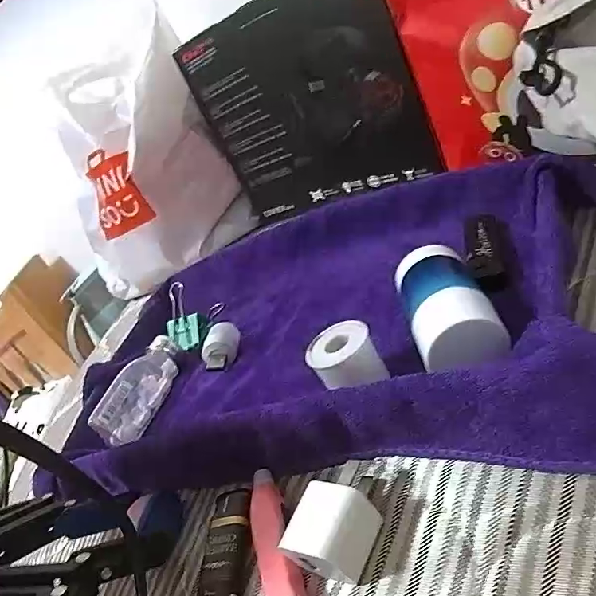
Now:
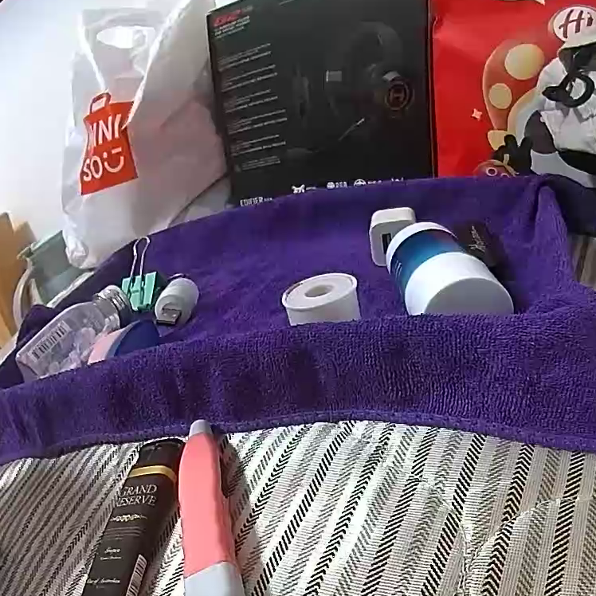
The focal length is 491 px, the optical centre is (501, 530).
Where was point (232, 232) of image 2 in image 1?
[259, 258]
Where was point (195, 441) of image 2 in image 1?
[260, 491]
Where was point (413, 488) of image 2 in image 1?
[435, 519]
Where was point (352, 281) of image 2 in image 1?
[364, 330]
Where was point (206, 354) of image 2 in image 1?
[251, 422]
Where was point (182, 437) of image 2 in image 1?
[249, 485]
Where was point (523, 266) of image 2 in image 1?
[529, 263]
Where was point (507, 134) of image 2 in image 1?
[501, 114]
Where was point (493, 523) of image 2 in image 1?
[498, 549]
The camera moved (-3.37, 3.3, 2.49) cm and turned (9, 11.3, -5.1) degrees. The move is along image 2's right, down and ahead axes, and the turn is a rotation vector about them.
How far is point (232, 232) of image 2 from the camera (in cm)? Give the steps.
In image 1: (259, 258)
Lens distortion: too large to triangulate
Estimated depth ~ 26.6 cm
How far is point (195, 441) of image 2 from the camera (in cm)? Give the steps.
In image 1: (260, 491)
Lens distortion: too large to triangulate
Estimated depth ~ 14.7 cm
